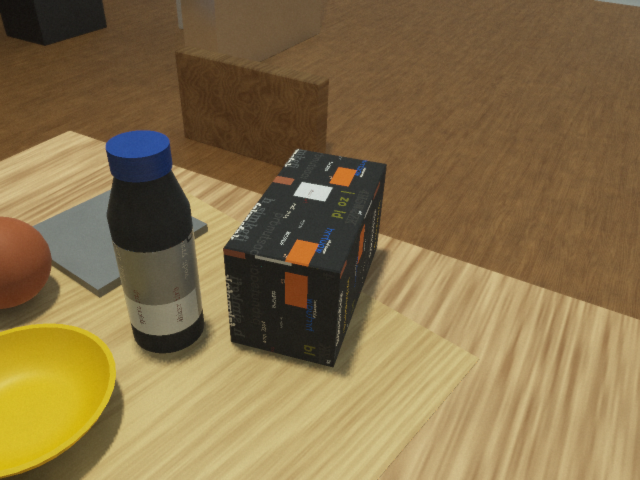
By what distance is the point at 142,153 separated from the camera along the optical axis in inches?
10.33

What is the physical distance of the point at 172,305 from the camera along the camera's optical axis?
1.009 feet

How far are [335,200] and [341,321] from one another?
2.85 inches

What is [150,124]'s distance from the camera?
2.024m

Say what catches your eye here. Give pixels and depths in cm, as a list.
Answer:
- bottle (153, 243): 28.1 cm

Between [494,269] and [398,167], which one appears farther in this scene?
[398,167]

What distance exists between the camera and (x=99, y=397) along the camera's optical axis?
11.16 inches

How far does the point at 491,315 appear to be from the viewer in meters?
0.363

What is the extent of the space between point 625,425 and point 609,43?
3.345m

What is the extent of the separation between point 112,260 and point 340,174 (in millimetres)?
168

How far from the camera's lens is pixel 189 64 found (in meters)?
1.766

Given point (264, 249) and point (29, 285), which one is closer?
point (264, 249)

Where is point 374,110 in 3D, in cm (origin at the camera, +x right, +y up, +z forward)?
(21.5, 51.1, 220.2)

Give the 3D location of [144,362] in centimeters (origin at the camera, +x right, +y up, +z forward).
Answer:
(-10.1, -7.0, 32.0)

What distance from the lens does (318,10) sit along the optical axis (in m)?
2.941

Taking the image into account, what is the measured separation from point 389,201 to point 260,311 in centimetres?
137.0

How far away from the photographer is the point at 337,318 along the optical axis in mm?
300

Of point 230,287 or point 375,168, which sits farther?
point 375,168
